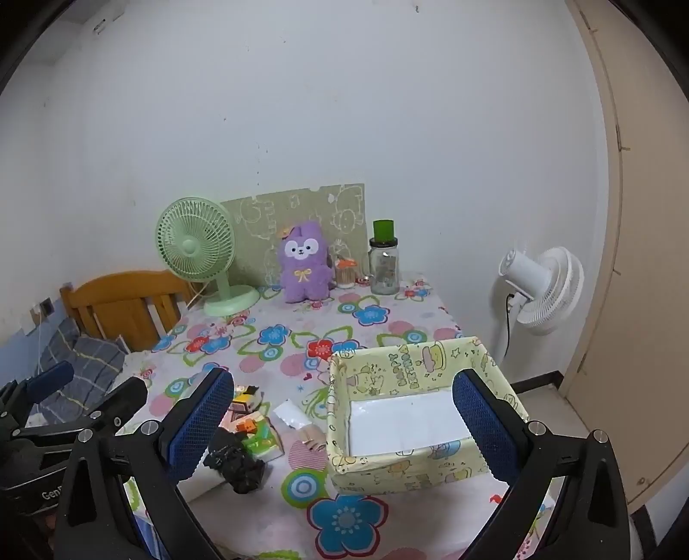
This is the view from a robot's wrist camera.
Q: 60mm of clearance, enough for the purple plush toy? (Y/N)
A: N
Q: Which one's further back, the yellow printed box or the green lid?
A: the green lid
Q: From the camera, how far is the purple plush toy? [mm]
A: 686mm
